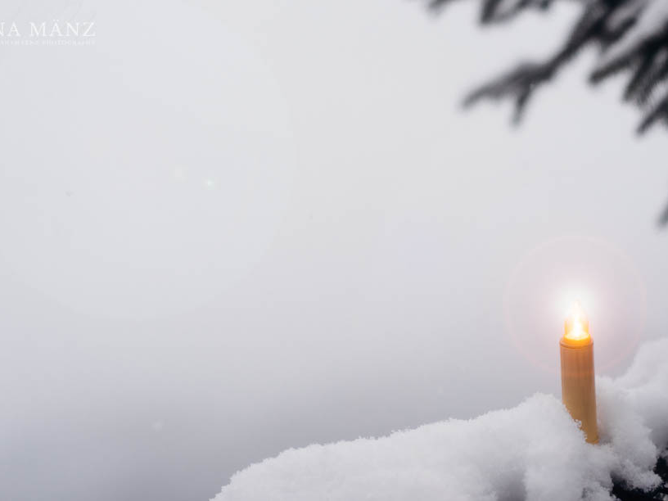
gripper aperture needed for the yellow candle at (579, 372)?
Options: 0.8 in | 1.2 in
0.8 in
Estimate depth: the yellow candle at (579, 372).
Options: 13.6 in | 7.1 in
13.6 in
